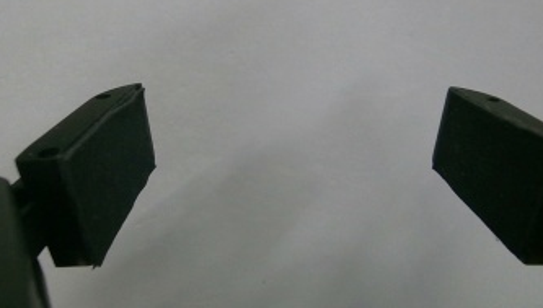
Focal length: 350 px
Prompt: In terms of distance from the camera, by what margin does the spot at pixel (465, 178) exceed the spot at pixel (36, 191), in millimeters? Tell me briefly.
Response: Around 22 mm deeper.

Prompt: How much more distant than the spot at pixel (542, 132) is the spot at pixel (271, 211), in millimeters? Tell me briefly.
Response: 57 mm.

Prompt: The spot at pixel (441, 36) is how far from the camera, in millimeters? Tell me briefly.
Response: Depth: 154 mm.

